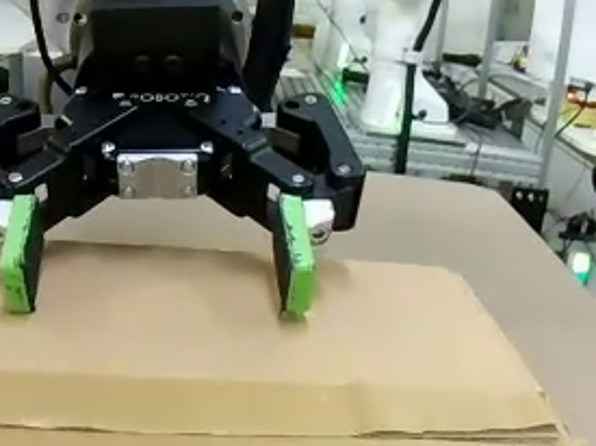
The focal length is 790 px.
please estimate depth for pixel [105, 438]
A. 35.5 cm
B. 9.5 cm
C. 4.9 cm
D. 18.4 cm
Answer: D
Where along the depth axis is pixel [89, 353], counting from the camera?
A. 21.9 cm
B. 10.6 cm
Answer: A
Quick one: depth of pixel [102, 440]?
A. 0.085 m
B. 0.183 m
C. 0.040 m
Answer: B
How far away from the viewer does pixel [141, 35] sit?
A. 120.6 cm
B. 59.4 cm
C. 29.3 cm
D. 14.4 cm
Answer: C
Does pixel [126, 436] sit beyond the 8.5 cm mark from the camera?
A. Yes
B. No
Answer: A
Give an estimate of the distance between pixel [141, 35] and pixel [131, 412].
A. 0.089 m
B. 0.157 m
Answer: B
